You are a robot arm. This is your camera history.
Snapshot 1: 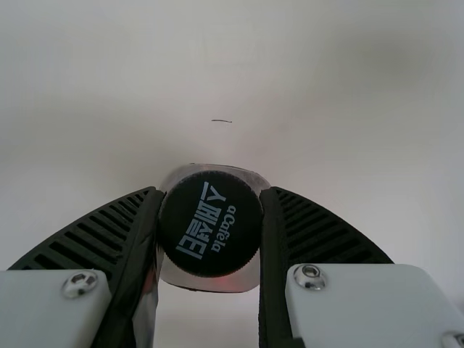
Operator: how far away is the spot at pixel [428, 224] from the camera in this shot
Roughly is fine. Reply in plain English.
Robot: The estimated depth of the spot at pixel [428, 224] from the camera is 33 cm.
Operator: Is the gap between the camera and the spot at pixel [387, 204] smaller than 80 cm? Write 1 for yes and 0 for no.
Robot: 1
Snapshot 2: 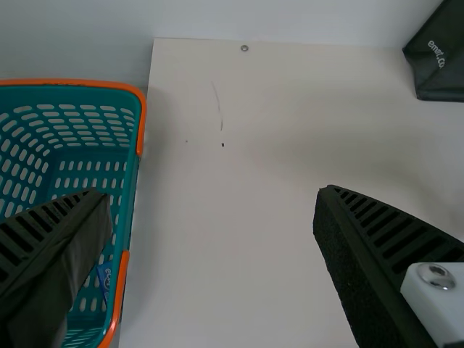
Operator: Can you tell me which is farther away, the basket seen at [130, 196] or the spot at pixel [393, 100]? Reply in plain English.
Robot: Of the basket seen at [130, 196] and the spot at pixel [393, 100], the one sitting further away is the spot at pixel [393, 100].
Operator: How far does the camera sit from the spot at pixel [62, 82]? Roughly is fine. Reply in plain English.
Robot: In this image, the depth of the spot at pixel [62, 82] is roughly 43 cm.
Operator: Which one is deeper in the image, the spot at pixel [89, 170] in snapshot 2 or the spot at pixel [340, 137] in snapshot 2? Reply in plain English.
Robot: Between the spot at pixel [340, 137] in snapshot 2 and the spot at pixel [89, 170] in snapshot 2, the one lying at greater depth is the spot at pixel [89, 170] in snapshot 2.
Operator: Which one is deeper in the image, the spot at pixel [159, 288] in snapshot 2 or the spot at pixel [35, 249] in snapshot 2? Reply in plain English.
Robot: For the spot at pixel [35, 249] in snapshot 2 versus the spot at pixel [159, 288] in snapshot 2, the deeper object is the spot at pixel [159, 288] in snapshot 2.
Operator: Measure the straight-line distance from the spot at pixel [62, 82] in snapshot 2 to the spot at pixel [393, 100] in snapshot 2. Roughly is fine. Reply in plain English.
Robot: Measured in 3D, the distance from the spot at pixel [62, 82] in snapshot 2 to the spot at pixel [393, 100] in snapshot 2 is 56 cm.
